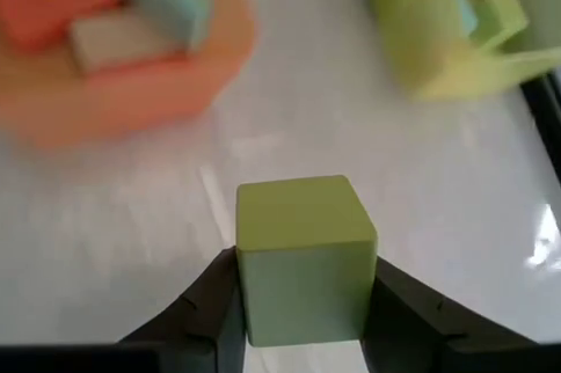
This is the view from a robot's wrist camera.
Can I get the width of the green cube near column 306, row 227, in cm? About 2.9 cm across.
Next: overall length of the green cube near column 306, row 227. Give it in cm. 4.3 cm.
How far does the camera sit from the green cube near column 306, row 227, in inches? I'd say 3.3 in.
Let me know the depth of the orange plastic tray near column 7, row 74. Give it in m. The camera is 0.195 m from the orange plastic tray near column 7, row 74.
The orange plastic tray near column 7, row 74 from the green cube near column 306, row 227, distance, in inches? roughly 7.7 in
